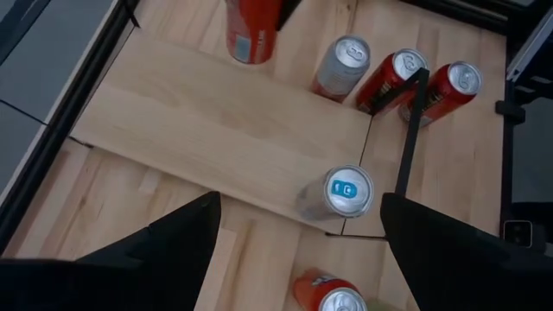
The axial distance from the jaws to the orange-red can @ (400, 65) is thirty-two centimetres.
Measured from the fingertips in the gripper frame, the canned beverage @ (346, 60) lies eight centimetres right, five centimetres up and thirty-one centimetres forward.
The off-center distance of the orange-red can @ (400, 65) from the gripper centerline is sixteen centimetres right.
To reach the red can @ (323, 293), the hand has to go right.
